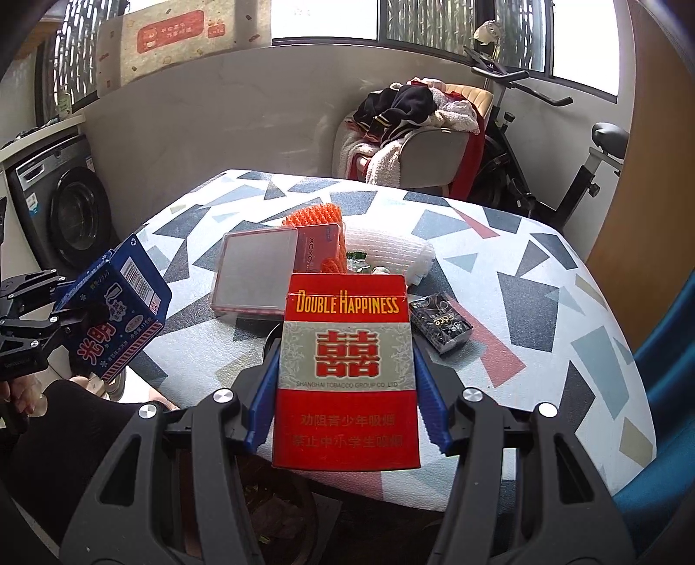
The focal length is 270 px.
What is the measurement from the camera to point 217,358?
0.248m

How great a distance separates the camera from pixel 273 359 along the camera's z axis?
0.332 feet

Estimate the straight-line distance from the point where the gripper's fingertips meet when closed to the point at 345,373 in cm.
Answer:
2.9

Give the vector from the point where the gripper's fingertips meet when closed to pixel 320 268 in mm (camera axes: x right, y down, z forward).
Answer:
(-28, -47, 139)

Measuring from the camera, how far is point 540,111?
88.6cm

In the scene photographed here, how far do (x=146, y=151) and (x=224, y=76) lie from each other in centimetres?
53.8

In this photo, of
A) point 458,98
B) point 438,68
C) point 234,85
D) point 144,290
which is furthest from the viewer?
point 438,68

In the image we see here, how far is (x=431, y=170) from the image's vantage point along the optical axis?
0.901 m

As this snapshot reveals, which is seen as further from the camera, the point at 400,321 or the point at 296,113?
the point at 296,113

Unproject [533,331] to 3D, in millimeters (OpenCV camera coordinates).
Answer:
(230, 66, 269)

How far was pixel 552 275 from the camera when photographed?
0.356 meters

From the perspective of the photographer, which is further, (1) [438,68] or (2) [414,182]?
(1) [438,68]

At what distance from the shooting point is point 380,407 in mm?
92

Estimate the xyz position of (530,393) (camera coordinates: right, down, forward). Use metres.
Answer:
(0.186, 0.117, 0.207)

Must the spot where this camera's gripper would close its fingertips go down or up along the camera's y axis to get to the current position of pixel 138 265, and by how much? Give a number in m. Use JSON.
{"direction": "up", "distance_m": 0.047}

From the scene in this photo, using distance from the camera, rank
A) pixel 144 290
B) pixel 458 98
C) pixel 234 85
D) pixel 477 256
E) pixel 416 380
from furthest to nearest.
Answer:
pixel 234 85 → pixel 458 98 → pixel 477 256 → pixel 144 290 → pixel 416 380

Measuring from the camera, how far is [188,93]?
2.821 ft

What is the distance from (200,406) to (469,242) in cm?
45.0

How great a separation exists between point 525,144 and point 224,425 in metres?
1.585

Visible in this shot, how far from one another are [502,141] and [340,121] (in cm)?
79.7

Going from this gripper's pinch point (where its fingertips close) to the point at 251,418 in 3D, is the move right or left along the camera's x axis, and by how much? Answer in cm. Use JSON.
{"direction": "left", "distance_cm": 3.1}

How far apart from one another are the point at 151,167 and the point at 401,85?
1289mm

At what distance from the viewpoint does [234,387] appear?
83 mm

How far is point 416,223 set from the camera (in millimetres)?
471

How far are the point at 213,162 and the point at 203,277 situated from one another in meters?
1.086

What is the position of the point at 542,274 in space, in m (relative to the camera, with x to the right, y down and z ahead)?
(0.322, -0.006, 0.357)
